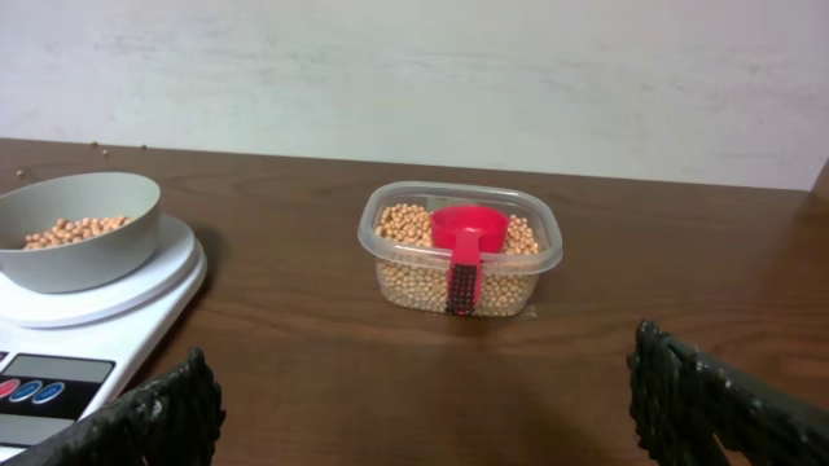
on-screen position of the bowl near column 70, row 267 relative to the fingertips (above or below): above
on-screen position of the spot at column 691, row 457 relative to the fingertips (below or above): below
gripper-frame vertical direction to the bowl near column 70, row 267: down
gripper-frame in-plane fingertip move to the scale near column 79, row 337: left 0.23 metres, then down 0.11 metres
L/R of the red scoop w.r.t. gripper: right
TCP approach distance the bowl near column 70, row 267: 0.17 metres
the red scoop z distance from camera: 0.32 metres
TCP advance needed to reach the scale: 0.15 metres
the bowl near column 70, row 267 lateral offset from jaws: left 0.23 metres
